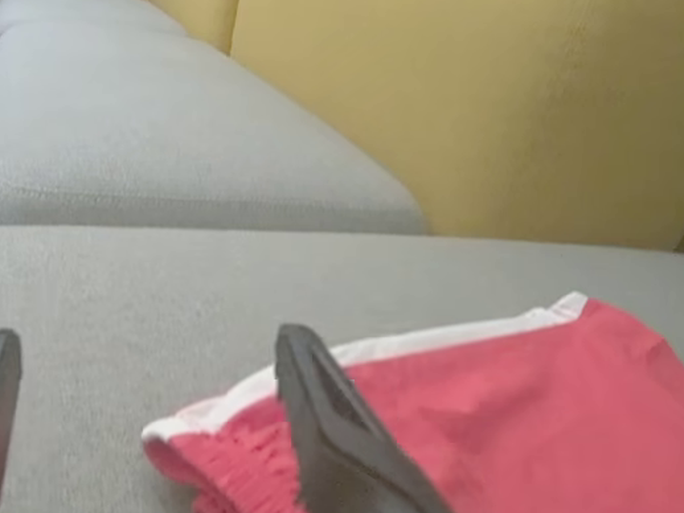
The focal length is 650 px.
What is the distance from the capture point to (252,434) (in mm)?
257

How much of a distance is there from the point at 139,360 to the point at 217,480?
125 millimetres

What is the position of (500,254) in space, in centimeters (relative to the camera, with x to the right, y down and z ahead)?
(12.7, -0.2, 61.0)

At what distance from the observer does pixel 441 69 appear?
0.872 m

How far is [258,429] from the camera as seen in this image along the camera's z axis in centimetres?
26.2

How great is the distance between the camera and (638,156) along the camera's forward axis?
2.743ft

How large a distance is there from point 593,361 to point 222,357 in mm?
199

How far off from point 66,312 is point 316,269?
19.5 cm

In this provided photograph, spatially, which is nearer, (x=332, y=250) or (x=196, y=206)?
(x=332, y=250)

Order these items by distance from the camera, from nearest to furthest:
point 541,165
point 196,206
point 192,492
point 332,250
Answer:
1. point 192,492
2. point 332,250
3. point 196,206
4. point 541,165

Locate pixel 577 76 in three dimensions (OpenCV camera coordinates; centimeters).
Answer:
(23.2, -18.7, 75.8)

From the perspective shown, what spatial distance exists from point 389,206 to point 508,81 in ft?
0.602

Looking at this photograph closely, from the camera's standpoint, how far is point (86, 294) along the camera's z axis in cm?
38.0

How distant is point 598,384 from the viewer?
0.384 meters

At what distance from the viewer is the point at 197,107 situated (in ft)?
2.892

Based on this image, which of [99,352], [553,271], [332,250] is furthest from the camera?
[553,271]

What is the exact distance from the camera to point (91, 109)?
78.2 centimetres

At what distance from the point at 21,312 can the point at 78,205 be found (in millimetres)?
311

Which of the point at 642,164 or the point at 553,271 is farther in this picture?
the point at 642,164

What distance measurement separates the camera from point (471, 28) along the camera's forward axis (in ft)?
2.727

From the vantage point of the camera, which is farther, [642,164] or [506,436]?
[642,164]

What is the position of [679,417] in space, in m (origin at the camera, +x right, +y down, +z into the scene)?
(0.154, 0.076, 0.365)

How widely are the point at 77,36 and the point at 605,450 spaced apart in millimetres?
1172
